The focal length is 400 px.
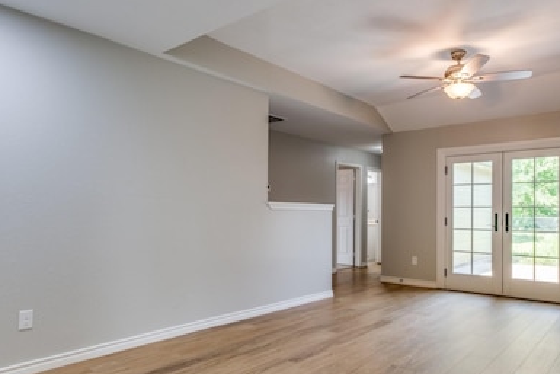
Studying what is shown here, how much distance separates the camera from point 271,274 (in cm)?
434

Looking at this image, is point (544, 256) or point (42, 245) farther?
point (544, 256)

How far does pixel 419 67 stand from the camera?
13.6 feet

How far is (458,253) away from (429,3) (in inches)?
147

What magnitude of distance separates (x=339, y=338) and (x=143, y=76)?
2.75 metres

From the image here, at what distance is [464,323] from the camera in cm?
370

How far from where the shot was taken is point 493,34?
11.0 ft

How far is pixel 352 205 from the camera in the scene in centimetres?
791

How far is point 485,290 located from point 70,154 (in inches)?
200

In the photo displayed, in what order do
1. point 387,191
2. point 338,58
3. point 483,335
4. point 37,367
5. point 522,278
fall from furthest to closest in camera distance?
point 387,191
point 522,278
point 338,58
point 483,335
point 37,367

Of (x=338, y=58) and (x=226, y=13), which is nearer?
(x=226, y=13)

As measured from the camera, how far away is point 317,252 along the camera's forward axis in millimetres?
4960

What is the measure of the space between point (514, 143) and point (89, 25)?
16.1 ft

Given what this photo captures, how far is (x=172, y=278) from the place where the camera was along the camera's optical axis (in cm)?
345

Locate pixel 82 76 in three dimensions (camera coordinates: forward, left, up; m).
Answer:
(3.06, 1.45, 0.81)

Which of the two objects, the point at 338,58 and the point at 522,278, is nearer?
the point at 338,58

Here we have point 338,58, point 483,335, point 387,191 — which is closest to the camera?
point 483,335

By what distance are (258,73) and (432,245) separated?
3.55 meters

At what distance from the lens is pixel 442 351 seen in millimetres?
2945

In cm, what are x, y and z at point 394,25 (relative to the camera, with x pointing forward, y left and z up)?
(326, -95, 130)

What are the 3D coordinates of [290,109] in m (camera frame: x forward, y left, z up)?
(4.97, -0.14, 0.94)

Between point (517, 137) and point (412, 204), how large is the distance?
5.44 feet

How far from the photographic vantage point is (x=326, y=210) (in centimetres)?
509
